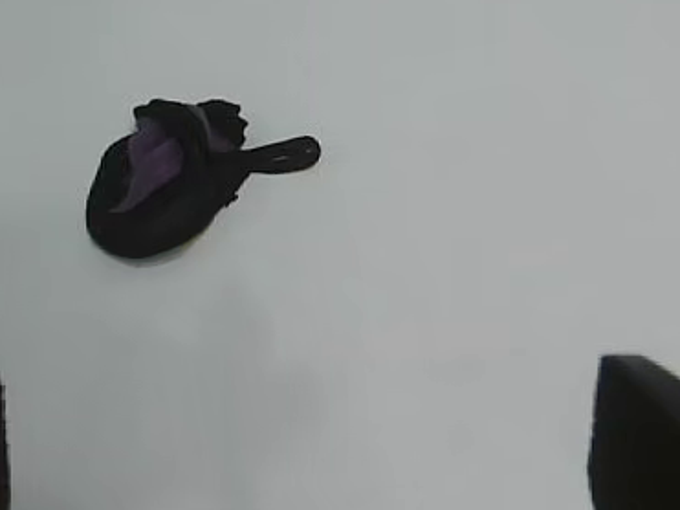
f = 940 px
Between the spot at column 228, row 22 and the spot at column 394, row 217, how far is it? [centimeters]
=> 17 cm.
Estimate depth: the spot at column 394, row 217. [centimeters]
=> 44 cm.
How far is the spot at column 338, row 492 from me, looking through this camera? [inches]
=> 14 in.
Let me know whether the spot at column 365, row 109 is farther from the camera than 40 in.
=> No.
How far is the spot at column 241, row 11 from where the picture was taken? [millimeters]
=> 532 mm.
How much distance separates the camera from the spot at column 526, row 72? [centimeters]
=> 48 cm.
